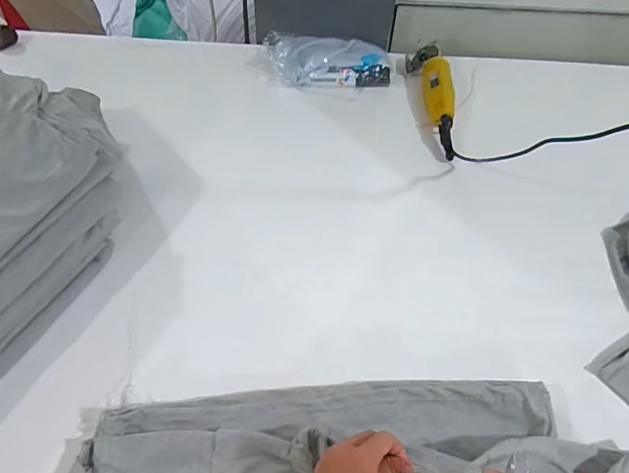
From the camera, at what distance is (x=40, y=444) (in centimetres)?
55.0

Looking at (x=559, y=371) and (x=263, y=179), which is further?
(x=263, y=179)

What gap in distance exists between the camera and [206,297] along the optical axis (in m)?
0.678

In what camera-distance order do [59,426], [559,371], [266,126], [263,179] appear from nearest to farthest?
[59,426] < [559,371] < [263,179] < [266,126]

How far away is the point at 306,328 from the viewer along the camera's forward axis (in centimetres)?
67.9

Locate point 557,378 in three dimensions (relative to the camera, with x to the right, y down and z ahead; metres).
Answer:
(0.340, 0.198, 0.628)

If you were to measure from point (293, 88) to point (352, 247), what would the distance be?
425 mm

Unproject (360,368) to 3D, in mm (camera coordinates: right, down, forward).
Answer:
(68, 197, 670)

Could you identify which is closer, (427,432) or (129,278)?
(427,432)

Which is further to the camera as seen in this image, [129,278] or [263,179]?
[263,179]

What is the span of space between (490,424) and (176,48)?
99.0 cm

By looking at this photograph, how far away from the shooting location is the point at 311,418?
560mm

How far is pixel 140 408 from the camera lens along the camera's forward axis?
1.761ft

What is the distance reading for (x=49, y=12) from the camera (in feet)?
5.398

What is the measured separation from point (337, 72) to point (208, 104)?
0.943ft

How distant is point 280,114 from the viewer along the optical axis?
0.930m

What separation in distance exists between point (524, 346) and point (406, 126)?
48.8 centimetres

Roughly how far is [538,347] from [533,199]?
0.299 m

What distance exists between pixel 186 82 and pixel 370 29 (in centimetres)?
43.6

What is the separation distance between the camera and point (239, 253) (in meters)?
0.728

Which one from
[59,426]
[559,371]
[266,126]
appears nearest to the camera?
[59,426]

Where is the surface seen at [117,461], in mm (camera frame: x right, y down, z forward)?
(-221, 251, 501)

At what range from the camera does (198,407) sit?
1.832ft
